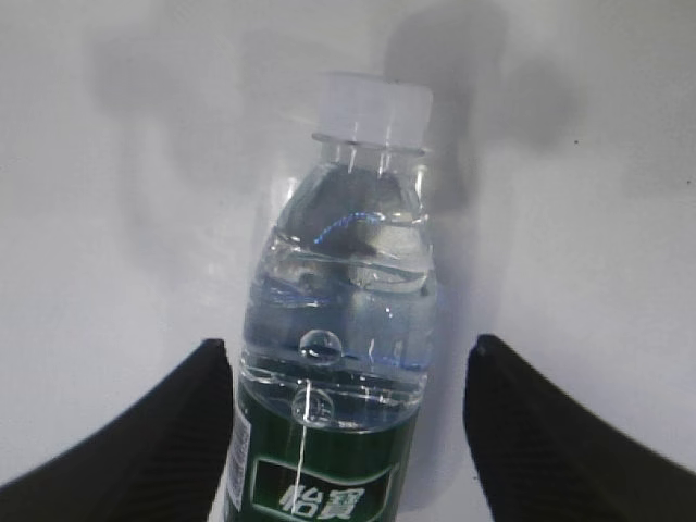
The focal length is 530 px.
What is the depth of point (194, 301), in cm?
21.2
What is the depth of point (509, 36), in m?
0.166
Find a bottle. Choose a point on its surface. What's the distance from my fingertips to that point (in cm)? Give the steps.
Where the fingertips would meet: at (344, 352), depth ≈ 12.1 cm
Bottle: at (339, 321), depth ≈ 14.6 cm
Ahead = object depth - fingertip depth = 14.6 - 12.1 = 2.5 cm
Right of the fingertips ≈ -0.2 cm
Down from the fingertips ≈ -0.3 cm
Distance = √(ahead² + right² + down²) = √(2.5² + (-0.2)² + (-0.3)²) = 2.5 cm
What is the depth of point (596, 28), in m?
0.161
